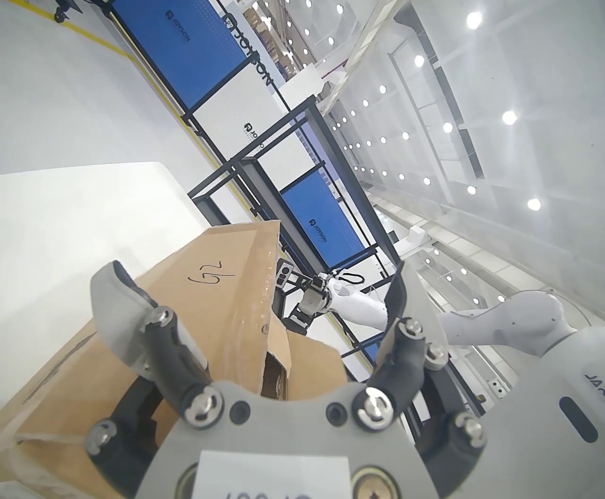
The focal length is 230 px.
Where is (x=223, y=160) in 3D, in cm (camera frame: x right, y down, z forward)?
(-82.7, -117.7, 284.7)

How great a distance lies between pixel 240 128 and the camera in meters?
2.686

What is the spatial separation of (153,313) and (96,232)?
1.284 feet

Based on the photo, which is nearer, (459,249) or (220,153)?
(220,153)

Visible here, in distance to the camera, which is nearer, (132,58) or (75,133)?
(75,133)

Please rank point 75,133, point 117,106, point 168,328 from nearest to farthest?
point 168,328 < point 75,133 < point 117,106

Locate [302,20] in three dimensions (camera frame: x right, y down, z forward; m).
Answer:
(0.339, -5.884, 5.331)

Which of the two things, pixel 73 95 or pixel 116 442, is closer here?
pixel 116 442

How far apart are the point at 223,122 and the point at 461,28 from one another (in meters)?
4.485

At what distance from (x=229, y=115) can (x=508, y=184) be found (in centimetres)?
544.3

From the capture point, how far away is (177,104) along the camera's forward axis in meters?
2.644

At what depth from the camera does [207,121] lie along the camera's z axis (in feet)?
8.786

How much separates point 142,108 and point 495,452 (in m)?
2.925

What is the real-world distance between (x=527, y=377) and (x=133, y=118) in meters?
2.620

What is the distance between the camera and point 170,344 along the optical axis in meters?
0.074

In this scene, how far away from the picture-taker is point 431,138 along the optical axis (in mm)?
5235

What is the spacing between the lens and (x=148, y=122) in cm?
198.1

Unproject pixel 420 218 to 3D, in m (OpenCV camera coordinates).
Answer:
(3.644, -0.982, 6.165)

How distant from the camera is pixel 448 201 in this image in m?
5.784

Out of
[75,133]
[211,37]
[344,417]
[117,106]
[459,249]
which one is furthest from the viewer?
[459,249]

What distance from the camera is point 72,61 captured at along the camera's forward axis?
142.1 centimetres

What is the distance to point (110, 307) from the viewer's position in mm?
79

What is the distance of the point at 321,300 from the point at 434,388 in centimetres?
42.6
